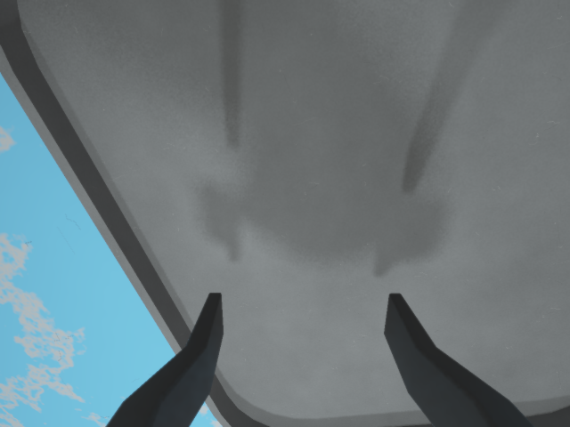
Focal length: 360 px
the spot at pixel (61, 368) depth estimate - 241 millimeters
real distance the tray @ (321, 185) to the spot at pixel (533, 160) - 81 millimeters
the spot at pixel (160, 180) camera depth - 162 millimeters
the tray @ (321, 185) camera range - 153 millimeters
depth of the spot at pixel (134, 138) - 154 millimeters
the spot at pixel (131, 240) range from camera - 175 millimeters
